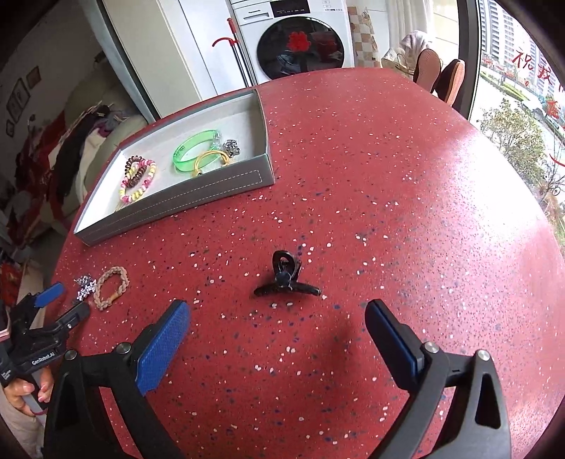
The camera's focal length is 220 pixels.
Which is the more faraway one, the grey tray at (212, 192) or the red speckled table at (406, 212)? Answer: grey tray
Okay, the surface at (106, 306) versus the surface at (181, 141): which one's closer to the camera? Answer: surface at (106, 306)
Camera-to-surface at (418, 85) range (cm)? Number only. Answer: 28.5
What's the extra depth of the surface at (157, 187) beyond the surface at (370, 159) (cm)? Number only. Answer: 5.3
